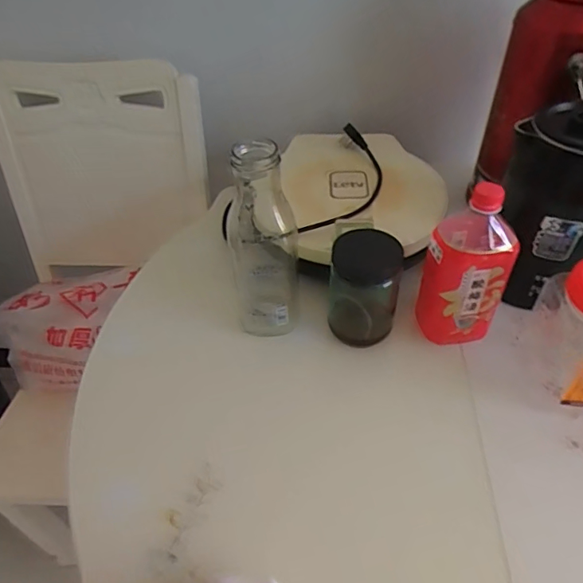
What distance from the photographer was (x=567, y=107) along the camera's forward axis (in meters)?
0.59

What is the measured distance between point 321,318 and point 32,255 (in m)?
0.90

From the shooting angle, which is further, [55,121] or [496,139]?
[55,121]

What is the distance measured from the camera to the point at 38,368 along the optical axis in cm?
95.5

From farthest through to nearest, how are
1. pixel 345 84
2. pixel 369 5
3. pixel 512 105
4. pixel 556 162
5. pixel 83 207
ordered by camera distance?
1. pixel 83 207
2. pixel 345 84
3. pixel 512 105
4. pixel 369 5
5. pixel 556 162

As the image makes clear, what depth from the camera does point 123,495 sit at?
21.32 inches

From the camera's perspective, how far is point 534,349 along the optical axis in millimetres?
632

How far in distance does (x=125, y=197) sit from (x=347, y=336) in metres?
0.70

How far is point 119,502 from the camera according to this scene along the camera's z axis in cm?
53.5

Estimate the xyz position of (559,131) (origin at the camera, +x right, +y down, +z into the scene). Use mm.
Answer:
(311, -186, 573)

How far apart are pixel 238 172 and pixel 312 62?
1.255 ft

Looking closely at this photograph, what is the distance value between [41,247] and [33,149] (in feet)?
0.96

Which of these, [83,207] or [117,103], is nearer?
[117,103]

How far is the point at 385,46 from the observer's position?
79.0 centimetres

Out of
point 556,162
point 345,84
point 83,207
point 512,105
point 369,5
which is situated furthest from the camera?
point 83,207

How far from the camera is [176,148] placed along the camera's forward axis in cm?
96.6

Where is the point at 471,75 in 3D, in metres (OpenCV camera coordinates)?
(0.348, -0.419, 0.956)

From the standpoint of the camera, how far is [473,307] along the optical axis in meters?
0.59

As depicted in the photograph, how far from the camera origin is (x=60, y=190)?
43.27 inches

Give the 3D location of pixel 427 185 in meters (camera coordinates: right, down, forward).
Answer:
(0.206, -0.160, 0.747)

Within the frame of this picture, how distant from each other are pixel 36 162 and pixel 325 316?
2.477 feet

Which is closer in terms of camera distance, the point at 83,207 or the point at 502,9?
the point at 502,9

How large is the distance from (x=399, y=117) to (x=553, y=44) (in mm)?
413
